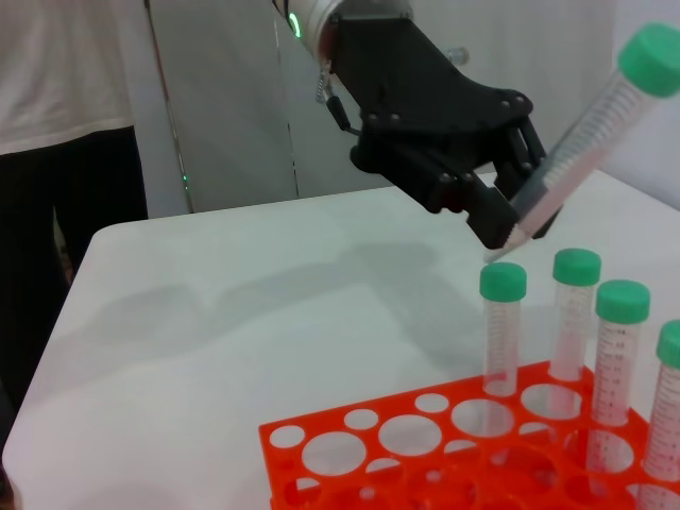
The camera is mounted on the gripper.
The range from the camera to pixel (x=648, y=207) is 700 millimetres.
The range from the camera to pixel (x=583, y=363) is 325 millimetres.
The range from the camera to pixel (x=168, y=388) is 449 millimetres.
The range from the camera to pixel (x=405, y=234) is 672 millimetres.
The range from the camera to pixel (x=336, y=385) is 442 millimetres.
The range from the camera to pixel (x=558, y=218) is 688 millimetres.
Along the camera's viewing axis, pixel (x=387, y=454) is 291 millimetres out.
